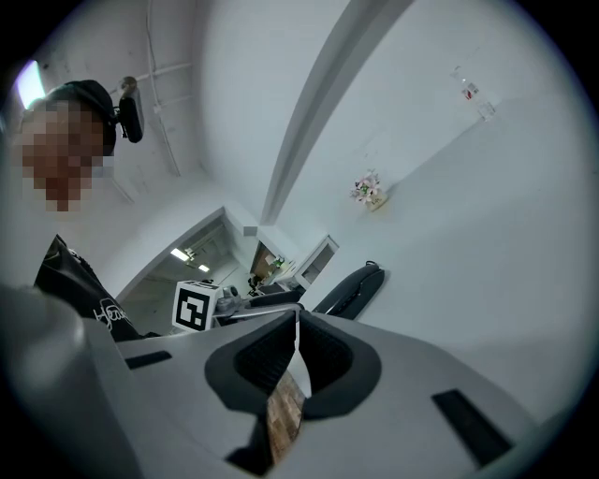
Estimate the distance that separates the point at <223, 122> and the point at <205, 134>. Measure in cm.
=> 55.8 cm
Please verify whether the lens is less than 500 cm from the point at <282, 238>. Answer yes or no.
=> yes
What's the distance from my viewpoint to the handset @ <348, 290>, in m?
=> 0.230 m
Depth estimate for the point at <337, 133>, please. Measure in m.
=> 0.712 m
